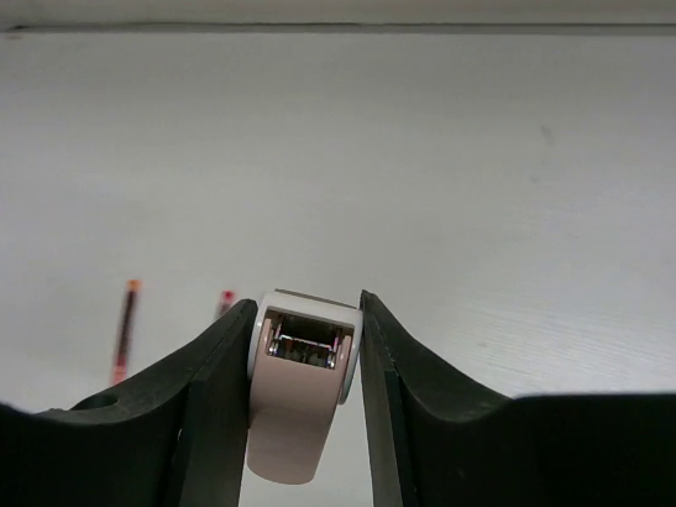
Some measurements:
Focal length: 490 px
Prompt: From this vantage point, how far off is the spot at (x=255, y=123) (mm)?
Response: 533 millimetres

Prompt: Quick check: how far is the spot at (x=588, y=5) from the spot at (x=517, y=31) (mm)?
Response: 69 millimetres

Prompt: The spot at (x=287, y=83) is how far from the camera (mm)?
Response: 547 millimetres

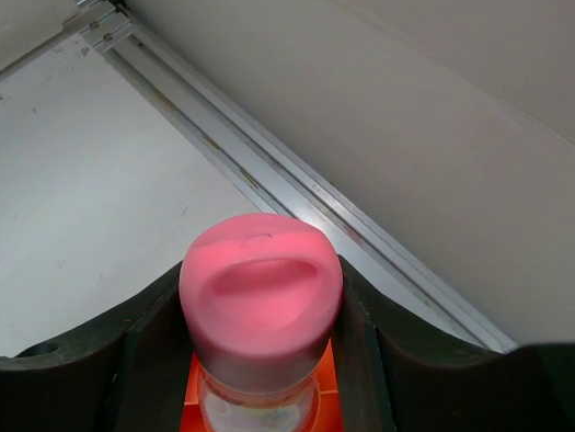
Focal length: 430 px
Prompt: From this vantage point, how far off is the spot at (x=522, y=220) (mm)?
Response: 301 millimetres

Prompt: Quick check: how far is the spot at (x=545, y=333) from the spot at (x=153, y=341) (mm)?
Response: 352 millimetres

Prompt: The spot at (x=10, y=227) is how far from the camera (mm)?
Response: 393 millimetres

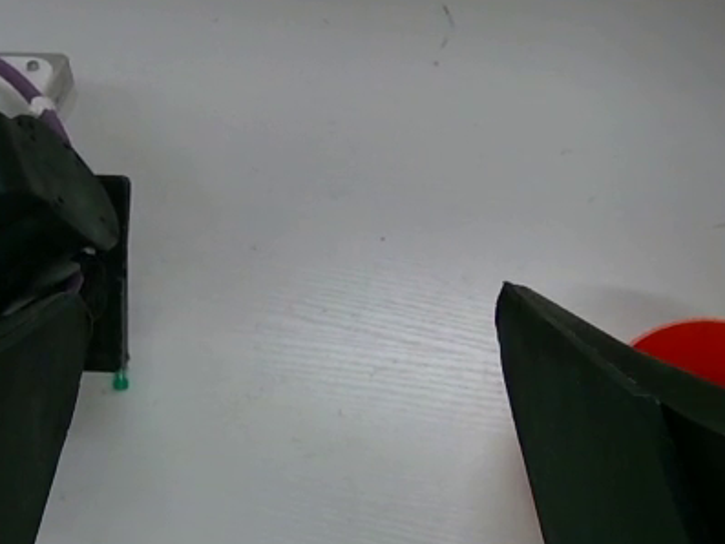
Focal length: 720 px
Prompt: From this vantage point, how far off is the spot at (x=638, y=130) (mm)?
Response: 539 millimetres

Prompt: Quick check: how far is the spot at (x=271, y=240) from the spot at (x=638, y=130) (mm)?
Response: 283 millimetres

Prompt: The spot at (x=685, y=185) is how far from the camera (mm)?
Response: 526 millimetres

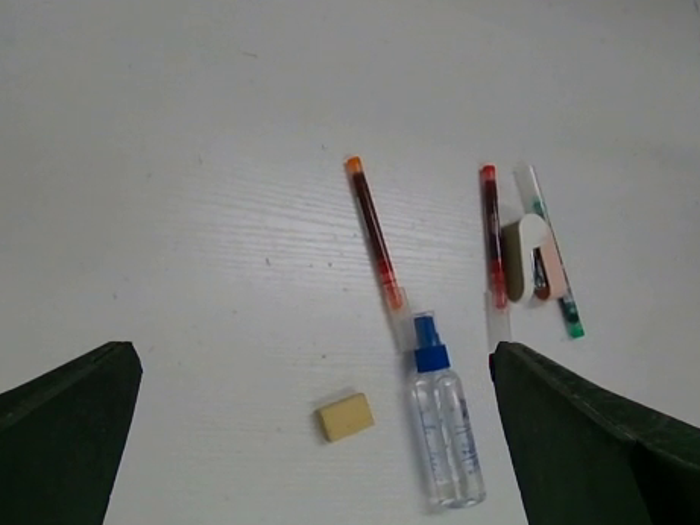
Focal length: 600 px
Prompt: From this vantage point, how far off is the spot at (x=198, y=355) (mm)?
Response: 366 millimetres

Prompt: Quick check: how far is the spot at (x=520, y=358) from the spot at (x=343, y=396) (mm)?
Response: 273 millimetres

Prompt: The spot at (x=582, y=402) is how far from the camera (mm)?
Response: 100 millimetres

